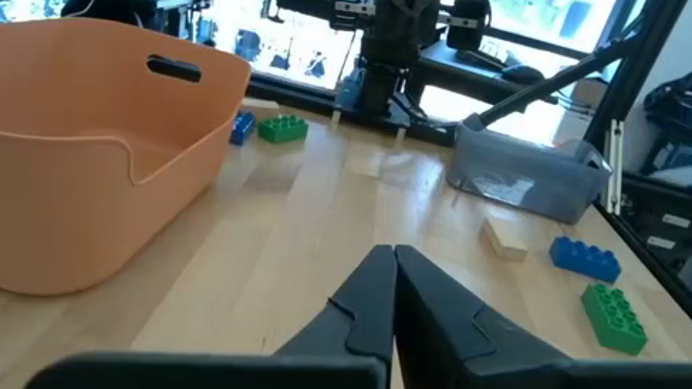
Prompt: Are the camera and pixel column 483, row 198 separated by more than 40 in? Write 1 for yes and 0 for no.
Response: 0

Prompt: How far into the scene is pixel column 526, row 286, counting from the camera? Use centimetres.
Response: I'd say 43.3 cm.

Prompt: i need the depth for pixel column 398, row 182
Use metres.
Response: I'd say 0.576 m.

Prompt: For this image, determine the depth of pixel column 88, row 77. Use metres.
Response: I'd estimate 0.456 m.

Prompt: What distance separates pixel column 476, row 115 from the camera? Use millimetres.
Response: Roughly 707 mm.

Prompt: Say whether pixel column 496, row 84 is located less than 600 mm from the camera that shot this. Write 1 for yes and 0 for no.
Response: 0

